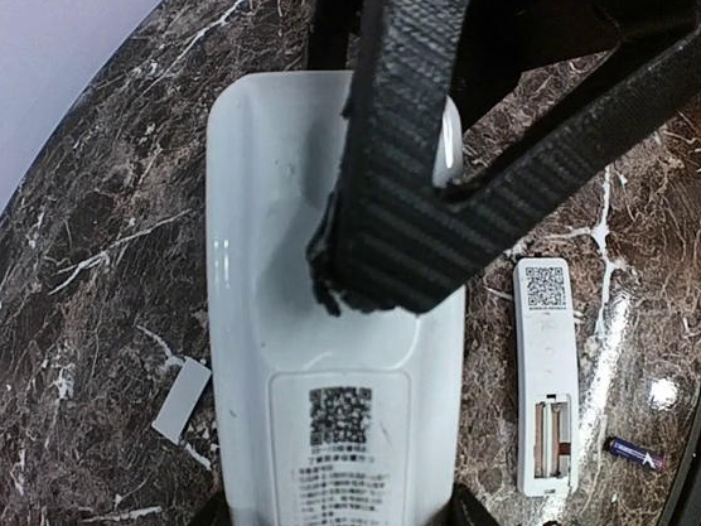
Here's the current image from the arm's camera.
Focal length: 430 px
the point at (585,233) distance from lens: 28.4 cm.
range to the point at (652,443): 22.2 cm.
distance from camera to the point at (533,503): 22.5 cm.
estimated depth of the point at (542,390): 23.2 cm.
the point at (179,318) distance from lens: 31.1 cm.
